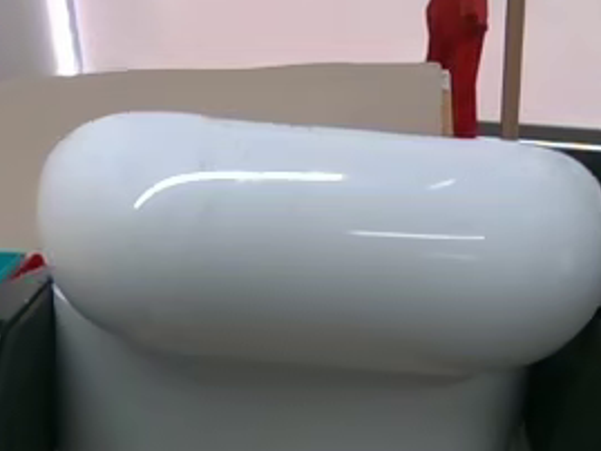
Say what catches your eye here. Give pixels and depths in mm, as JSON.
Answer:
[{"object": "case", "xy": [325, 338], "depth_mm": 77}]

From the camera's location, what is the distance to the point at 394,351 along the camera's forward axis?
78 millimetres

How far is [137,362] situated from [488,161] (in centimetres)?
3.7

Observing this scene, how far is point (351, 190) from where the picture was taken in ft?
0.238

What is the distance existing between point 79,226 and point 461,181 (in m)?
0.032

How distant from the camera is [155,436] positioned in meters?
0.085

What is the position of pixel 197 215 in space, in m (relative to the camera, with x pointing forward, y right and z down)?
(0.071, -0.008, -0.001)

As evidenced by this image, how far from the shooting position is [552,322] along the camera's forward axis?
0.077 m

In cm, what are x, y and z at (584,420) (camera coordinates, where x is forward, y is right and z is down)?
(8.2, 2.6, 1.8)

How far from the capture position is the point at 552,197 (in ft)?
0.243

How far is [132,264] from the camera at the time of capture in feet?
0.235

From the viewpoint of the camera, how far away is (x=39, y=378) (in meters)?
0.083

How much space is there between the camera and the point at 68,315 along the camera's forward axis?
0.084 meters

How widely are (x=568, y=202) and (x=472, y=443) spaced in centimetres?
2.8

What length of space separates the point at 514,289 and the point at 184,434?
0.115 feet
